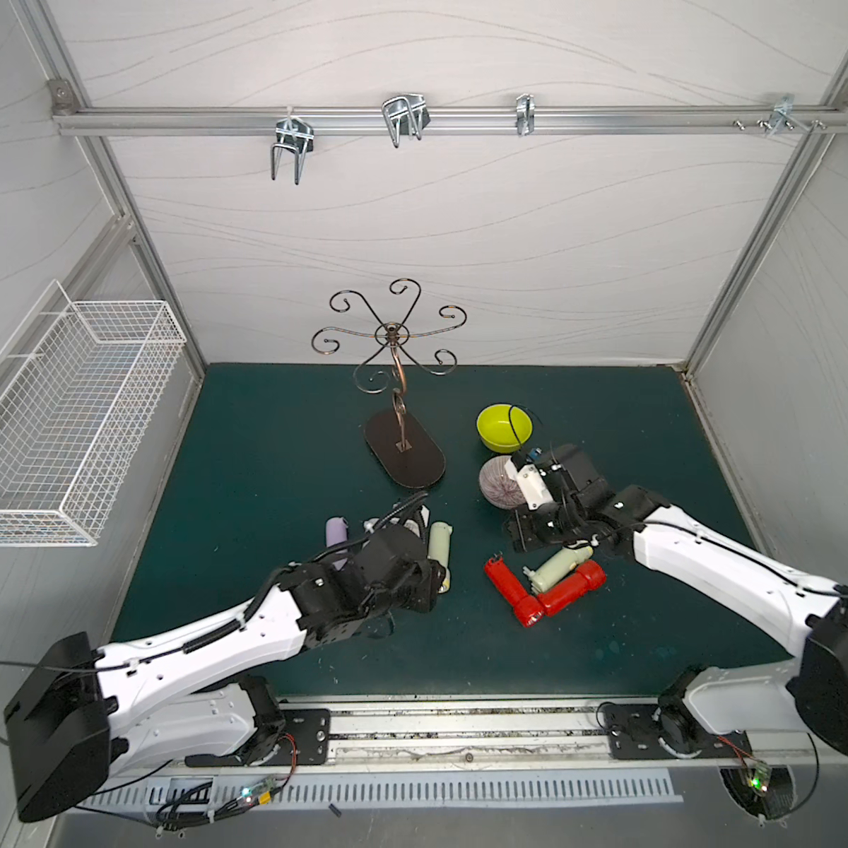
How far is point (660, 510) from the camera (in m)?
0.585
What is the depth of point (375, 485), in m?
1.046
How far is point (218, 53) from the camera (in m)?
0.780
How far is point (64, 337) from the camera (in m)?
0.760
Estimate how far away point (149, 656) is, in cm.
45.1
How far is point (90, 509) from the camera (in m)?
0.598
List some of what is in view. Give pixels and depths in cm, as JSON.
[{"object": "copper wire jewelry stand", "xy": [391, 332], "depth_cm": 84.2}, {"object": "aluminium top rail", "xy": [65, 121], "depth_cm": 78.4}, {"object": "lime green bowl", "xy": [498, 425], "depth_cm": 109.7}, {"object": "aluminium base rail", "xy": [627, 731], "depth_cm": 74.9}, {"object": "white wire basket", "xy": [39, 449], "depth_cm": 69.7}, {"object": "small metal hook", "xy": [525, 120], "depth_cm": 79.3}]
